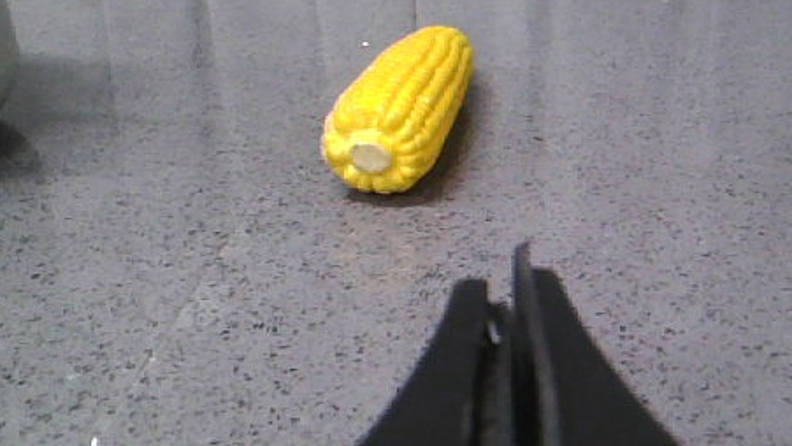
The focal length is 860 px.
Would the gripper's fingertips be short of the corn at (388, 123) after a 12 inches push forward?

No.

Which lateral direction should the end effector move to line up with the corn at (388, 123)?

Left.

